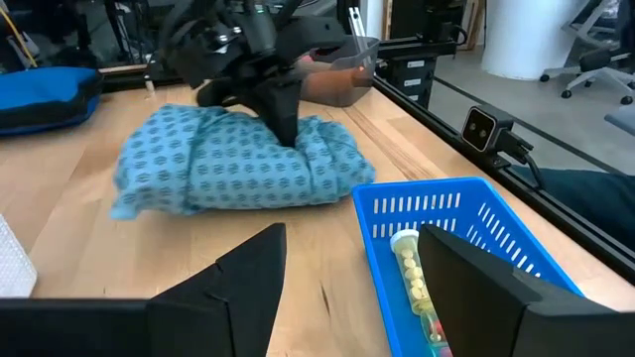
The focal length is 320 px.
Q: How long is a straight line from the fingertips to the small blue slatted plastic basket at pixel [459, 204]? Answer in cm.
A: 21.8 cm
Q: How long is a straight line from the fingertips to the cloth at pixel [205, 160]? Answer in cm.
A: 21.6 cm
